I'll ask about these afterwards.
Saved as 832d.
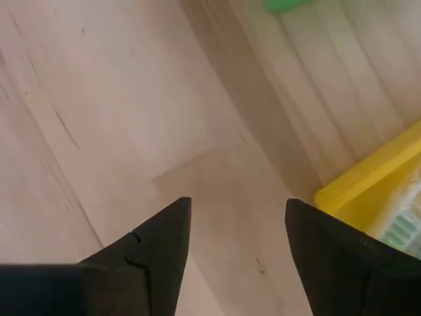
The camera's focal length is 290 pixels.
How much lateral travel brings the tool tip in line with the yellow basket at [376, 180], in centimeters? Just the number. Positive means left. -8.4
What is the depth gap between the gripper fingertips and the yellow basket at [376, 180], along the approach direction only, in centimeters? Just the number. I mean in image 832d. 5.7
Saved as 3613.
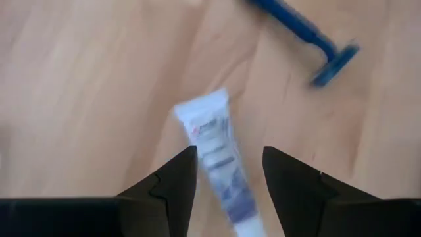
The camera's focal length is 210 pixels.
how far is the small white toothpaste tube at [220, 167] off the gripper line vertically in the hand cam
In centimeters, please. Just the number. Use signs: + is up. -2.0
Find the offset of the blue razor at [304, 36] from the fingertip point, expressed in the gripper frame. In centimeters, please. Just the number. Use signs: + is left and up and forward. -5.3, 6.0, 6.0
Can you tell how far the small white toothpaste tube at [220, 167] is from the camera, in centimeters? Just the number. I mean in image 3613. 13.7
